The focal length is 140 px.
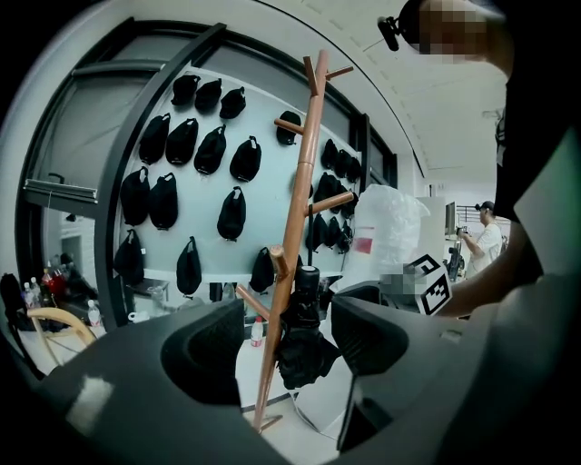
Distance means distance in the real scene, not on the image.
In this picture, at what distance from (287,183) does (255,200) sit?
0.243 metres

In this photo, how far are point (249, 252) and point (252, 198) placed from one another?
0.308 metres

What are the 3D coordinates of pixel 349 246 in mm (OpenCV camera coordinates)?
(528, 138, 1185)

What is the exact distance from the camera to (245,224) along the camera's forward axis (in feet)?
2.431

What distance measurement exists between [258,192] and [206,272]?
52.9 cm

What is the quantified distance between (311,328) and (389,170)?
2484 millimetres

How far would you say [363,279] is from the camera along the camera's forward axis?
1.507 ft

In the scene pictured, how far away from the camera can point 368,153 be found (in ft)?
3.865

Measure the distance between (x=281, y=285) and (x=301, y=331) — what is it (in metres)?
0.086

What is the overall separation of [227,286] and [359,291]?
869 millimetres

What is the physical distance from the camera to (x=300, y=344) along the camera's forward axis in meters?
0.206

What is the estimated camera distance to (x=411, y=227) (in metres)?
0.392

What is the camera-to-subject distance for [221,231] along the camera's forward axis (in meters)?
0.655

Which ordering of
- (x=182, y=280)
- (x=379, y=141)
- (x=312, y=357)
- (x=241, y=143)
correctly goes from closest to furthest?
(x=312, y=357), (x=182, y=280), (x=241, y=143), (x=379, y=141)

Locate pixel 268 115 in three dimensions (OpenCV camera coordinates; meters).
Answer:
(-0.147, -0.755, 0.732)

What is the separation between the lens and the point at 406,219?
1.284 ft

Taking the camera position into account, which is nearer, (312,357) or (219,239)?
(312,357)

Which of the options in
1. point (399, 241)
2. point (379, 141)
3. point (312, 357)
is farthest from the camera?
point (379, 141)

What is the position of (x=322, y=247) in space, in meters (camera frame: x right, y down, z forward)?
(0.252, 0.127, 1.061)

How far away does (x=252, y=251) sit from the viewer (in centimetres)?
77.5

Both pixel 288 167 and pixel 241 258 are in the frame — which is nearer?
pixel 241 258

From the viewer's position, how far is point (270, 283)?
30.43 inches

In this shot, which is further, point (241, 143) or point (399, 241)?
point (241, 143)
